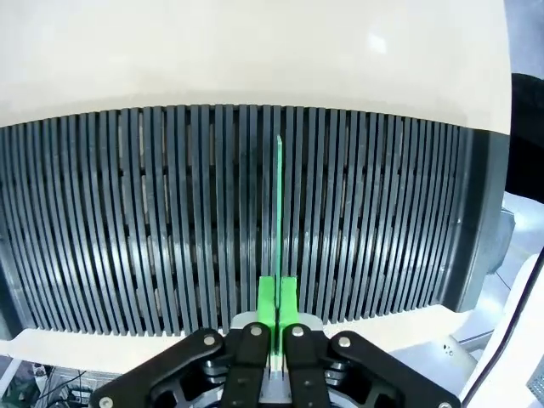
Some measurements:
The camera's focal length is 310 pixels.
How far back from the lens is the slotted rack @ [128, 230]? (Unit: cm)
20.3cm
How far back from the lens is point [45, 244]? (Unit: cm)
18.9cm
How far back from the lens is point [303, 135]? (Unit: cm)
20.9cm
